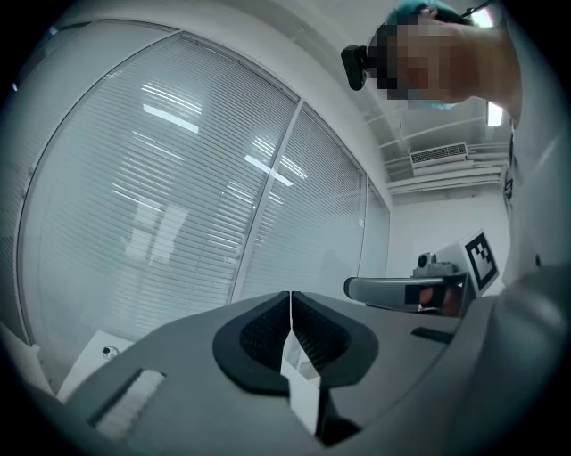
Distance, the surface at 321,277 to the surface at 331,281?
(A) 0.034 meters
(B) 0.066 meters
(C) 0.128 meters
C
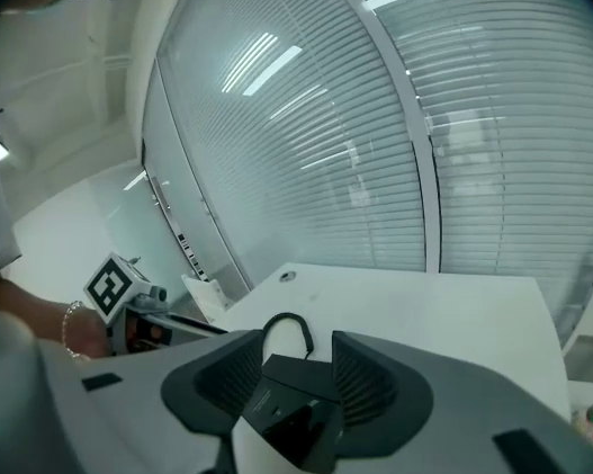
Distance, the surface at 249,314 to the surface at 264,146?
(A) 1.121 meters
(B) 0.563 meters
B
